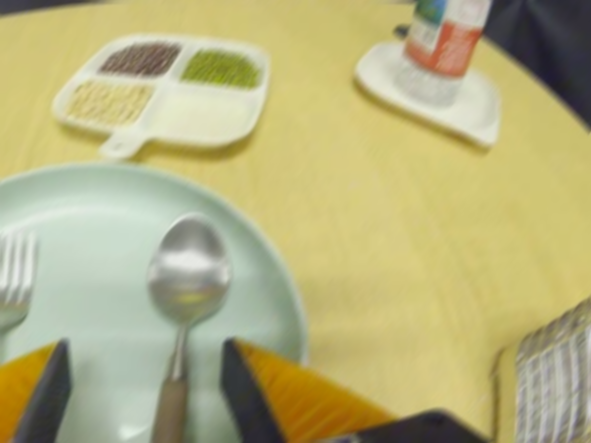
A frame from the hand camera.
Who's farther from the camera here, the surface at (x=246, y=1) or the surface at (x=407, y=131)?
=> the surface at (x=246, y=1)
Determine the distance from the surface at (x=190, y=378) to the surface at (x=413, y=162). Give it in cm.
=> approximately 22.3 cm
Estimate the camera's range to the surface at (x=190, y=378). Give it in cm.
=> approximately 15.8 cm
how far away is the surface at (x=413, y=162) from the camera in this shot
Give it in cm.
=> approximately 29.0 cm
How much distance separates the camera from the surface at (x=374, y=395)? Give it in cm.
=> approximately 17.5 cm
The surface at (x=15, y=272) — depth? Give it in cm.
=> approximately 16.8 cm
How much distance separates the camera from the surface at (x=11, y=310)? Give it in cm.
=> approximately 15.4 cm
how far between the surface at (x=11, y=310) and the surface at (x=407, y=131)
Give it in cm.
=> approximately 30.9 cm
